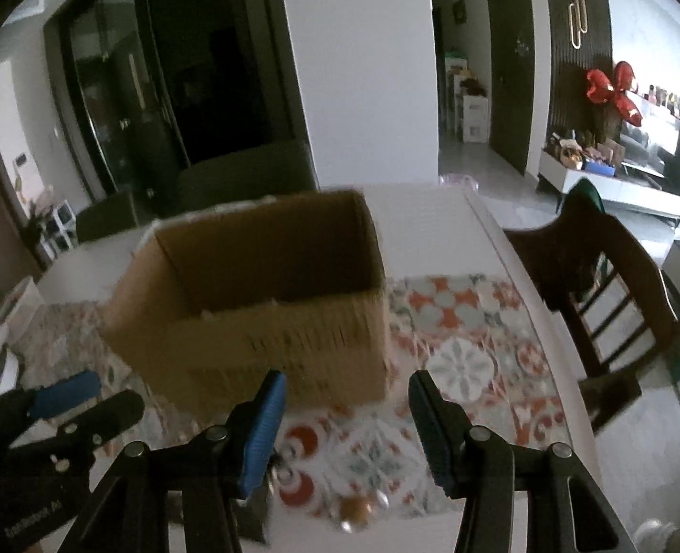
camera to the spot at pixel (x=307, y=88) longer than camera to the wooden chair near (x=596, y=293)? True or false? True
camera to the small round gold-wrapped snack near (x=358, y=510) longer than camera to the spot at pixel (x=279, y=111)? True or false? False
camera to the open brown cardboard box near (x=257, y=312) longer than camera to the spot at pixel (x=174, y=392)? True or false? False
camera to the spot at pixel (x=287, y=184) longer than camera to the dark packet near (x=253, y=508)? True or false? True
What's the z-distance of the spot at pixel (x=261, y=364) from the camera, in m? 0.199
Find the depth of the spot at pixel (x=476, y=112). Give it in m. 2.680
